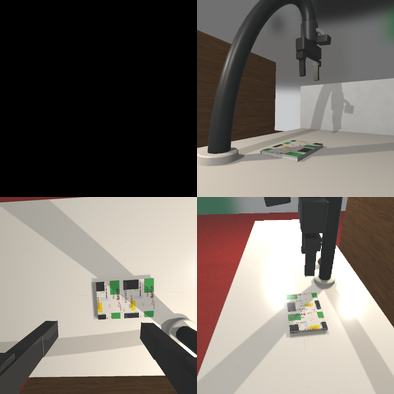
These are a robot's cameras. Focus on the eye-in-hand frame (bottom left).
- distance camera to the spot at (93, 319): 353 mm
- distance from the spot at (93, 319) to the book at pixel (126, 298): 122 mm
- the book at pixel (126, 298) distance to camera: 330 mm
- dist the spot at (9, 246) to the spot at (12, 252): 18 mm
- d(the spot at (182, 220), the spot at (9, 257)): 506 mm
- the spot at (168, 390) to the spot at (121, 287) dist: 628 mm
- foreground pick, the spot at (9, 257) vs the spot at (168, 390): the spot at (9, 257)
